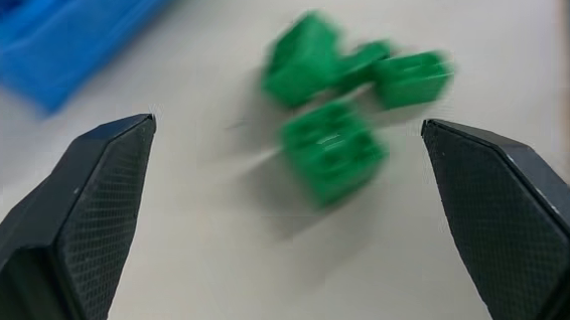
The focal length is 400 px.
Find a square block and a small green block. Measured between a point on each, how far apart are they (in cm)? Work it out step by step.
Square block: at (304, 60), depth ≈ 16.6 cm
Small green block: at (331, 146), depth ≈ 14.9 cm
Offset in the image plane ≈ 3.5 cm
Depth offset = 16.6 − 14.9 = 1.7 cm
Straight-line distance = √(offset in the image plane² + depth offset²) = √(3.5² + 1.7²) = 3.9 cm
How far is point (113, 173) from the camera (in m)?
0.07
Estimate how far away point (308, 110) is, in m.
0.18
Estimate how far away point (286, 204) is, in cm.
15.3
